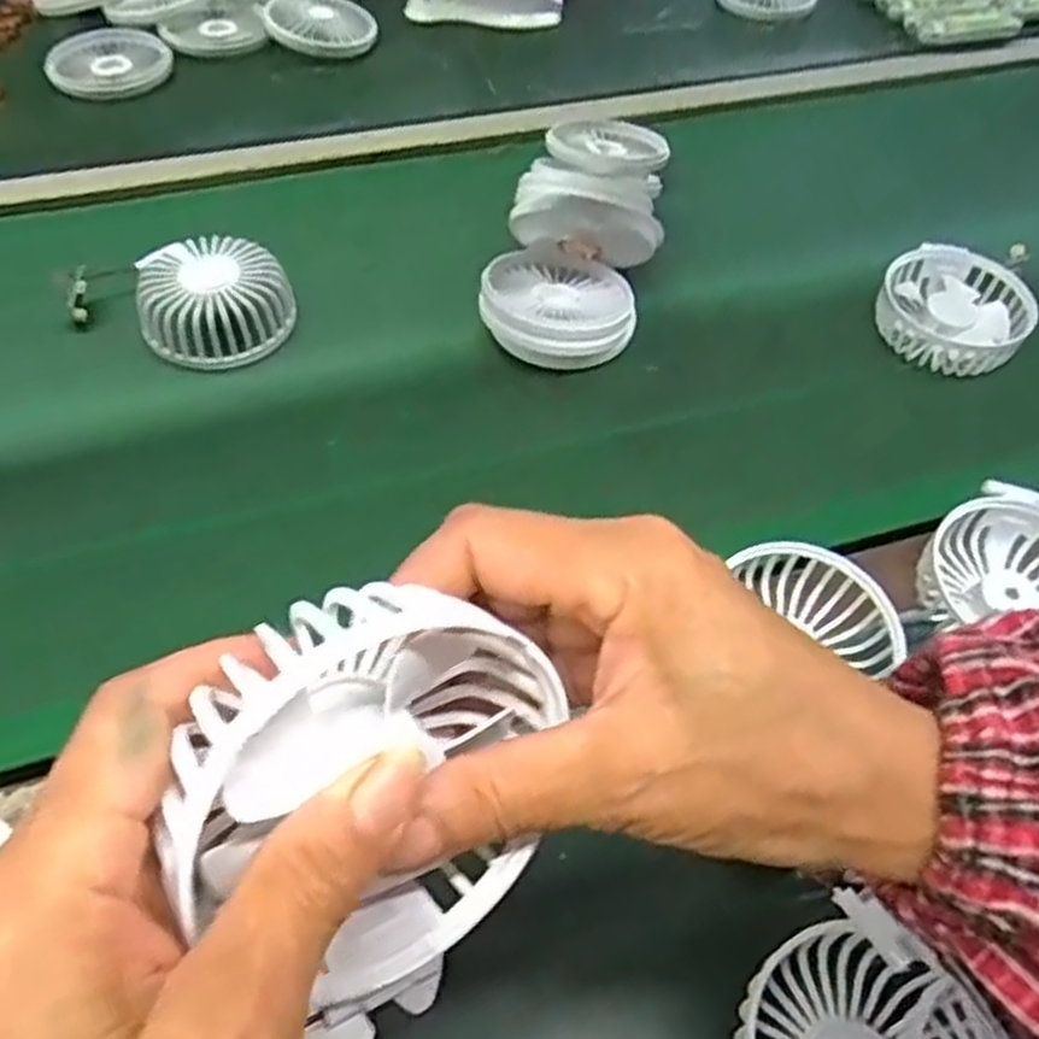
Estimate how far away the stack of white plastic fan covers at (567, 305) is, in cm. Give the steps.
Edges: (478, 305), (635, 305)
True size ≈ 9.5 cm
Apparent size = 635 − 478 = 157 px
Focal length ≈ 920 px
Distance = focal length × true size ÷ apparent size = 920 × 9.5 ÷ 157 = 55.7 cm
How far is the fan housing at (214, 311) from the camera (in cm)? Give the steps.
Edges: (135, 302), (296, 302)
True size ≈ 9.5 cm
Apparent size = 296 − 135 = 161 px
Distance = focal length × true size ÷ apparent size = 920 × 9.5 ÷ 161 = 54.3 cm
